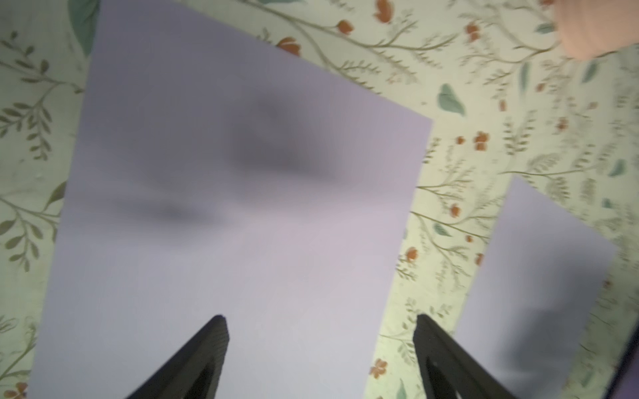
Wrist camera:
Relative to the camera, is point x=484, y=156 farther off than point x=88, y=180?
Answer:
Yes
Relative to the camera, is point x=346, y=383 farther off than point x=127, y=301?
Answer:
Yes
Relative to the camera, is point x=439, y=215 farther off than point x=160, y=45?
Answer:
Yes
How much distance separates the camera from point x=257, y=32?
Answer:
13.6 cm
